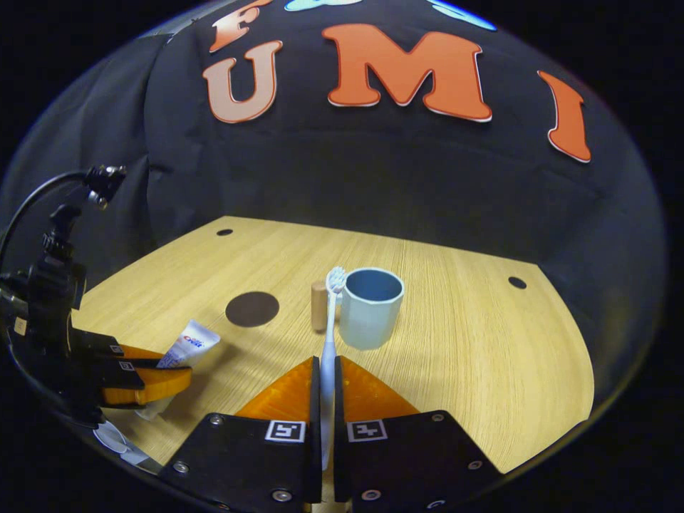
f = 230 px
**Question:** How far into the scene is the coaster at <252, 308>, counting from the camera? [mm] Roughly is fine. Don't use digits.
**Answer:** three hundred forty-three millimetres

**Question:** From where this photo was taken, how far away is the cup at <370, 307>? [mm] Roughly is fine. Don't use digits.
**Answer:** two hundred forty-five millimetres

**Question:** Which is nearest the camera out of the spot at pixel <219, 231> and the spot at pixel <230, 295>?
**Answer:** the spot at pixel <230, 295>

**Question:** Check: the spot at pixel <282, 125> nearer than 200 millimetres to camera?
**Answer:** no

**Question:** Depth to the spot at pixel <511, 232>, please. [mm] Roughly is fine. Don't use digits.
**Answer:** four hundred eighty-one millimetres

